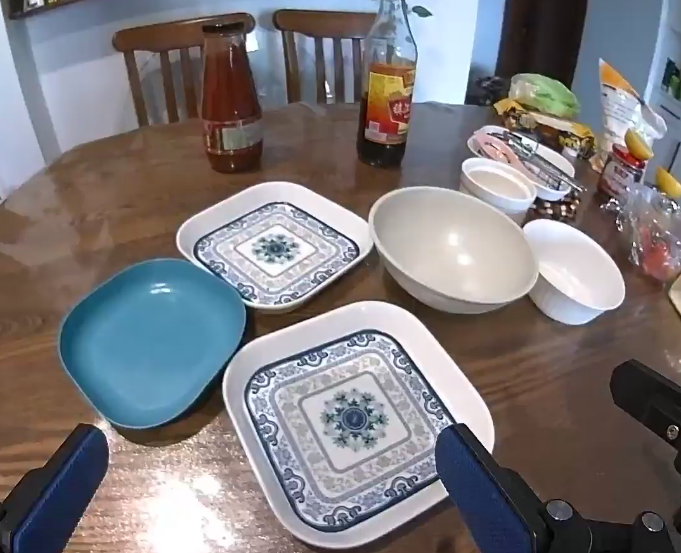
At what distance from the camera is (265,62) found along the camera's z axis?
127.4 centimetres

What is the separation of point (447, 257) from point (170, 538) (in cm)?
31.3

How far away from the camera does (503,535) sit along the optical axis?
0.223ft

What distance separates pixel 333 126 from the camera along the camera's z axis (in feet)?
1.902

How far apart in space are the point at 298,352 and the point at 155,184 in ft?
0.999

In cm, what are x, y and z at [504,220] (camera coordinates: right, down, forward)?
(14.8, -5.1, 32.8)

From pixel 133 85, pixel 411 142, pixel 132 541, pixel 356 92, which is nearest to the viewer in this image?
pixel 132 541

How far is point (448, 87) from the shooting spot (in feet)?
5.150

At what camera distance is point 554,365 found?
0.938ft

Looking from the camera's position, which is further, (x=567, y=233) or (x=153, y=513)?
(x=567, y=233)

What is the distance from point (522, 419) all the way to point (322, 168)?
14.15 inches

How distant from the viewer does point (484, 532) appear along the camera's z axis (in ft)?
0.249

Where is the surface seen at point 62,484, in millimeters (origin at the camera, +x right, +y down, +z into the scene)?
(-63, 48, 64)

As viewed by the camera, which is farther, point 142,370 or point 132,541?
point 142,370

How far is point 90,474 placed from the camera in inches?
3.08

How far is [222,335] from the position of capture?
264mm

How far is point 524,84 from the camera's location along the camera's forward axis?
0.653m

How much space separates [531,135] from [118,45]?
1.132 meters

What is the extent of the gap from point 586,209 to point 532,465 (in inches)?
16.69

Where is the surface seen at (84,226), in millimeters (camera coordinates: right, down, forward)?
(-279, -62, 364)

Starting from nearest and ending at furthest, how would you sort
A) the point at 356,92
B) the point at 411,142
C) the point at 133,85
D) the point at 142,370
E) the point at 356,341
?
the point at 142,370, the point at 356,341, the point at 411,142, the point at 133,85, the point at 356,92

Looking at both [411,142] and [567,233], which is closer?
[567,233]

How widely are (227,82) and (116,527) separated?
42.2 centimetres
